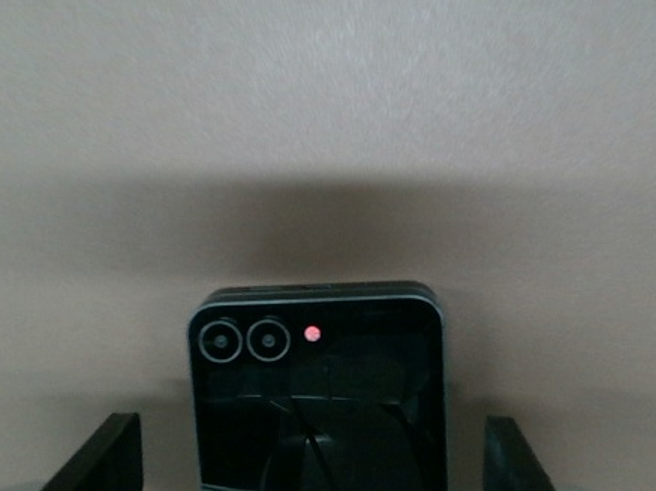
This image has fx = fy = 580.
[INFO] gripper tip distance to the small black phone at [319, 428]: 2.3 centimetres
